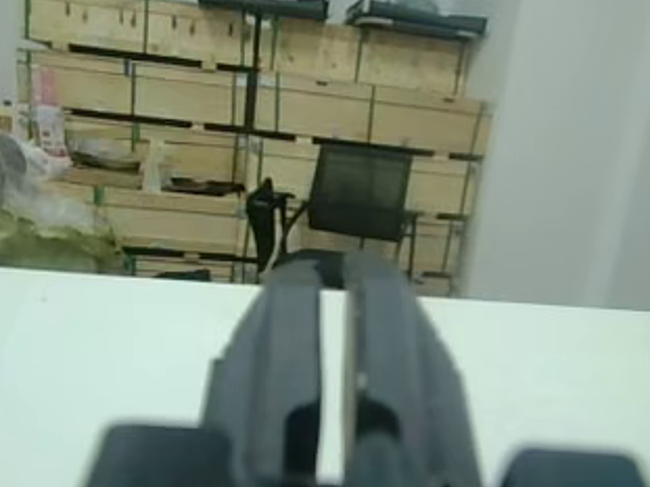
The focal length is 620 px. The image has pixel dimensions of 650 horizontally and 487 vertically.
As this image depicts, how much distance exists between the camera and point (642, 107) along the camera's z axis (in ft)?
8.65

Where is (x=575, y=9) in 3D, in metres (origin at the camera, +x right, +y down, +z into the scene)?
(0.995, -0.918, 2.577)

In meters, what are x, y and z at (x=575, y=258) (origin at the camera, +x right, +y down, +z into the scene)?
(1.111, 0.067, 2.738)

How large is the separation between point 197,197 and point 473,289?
1.27 m

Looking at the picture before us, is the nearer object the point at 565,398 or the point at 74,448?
the point at 74,448

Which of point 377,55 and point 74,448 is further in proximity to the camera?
point 377,55

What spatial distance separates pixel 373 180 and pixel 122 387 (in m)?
2.15

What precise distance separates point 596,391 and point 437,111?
2.50 meters

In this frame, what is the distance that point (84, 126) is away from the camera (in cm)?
280.7

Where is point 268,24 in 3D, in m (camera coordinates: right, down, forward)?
(-0.248, -0.957, 2.871)

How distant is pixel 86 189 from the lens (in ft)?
8.50

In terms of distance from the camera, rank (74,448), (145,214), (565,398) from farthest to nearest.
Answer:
(145,214) > (565,398) > (74,448)

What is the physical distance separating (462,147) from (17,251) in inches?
75.06

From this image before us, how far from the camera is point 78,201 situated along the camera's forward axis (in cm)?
227.1

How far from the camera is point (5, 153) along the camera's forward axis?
2.27 m

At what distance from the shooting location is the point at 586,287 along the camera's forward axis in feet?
9.05

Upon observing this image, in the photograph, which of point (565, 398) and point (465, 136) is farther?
point (465, 136)

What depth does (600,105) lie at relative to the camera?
2.64 meters

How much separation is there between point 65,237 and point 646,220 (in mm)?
2346

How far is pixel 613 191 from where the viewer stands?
269.2 cm

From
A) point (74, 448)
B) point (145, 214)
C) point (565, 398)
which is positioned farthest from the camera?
point (145, 214)

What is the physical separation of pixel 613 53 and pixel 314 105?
123.9cm

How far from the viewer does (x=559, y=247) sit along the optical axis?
2731 millimetres
